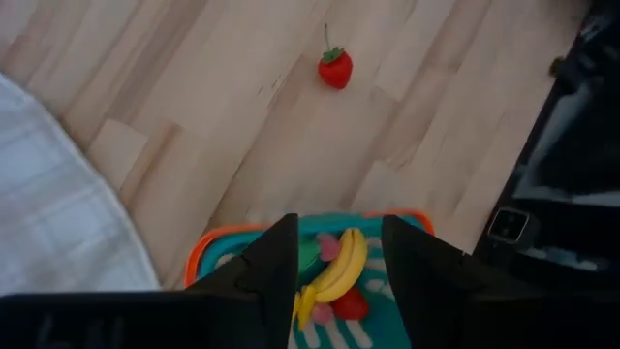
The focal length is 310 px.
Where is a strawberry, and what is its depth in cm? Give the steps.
Pixel: (335, 69)
Opposite edges: (322, 55), (351, 59)
Size in the image = sqrt((351 - 322)**2 + (59 - 55)**2) = 29 px
True size ~ 3.2 cm
Depth = focal length * true size / size in the image = 310 * 3.2 / 29 = 34.2 cm
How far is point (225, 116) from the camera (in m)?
0.340
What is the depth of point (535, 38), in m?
0.451
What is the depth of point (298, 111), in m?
0.361
